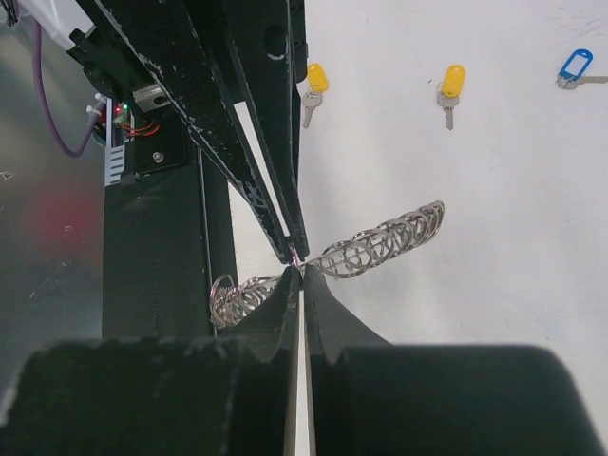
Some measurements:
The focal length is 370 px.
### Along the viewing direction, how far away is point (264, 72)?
0.114 m

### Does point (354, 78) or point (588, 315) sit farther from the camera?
point (354, 78)

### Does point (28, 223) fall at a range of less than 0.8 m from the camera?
yep

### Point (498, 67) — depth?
0.452 m

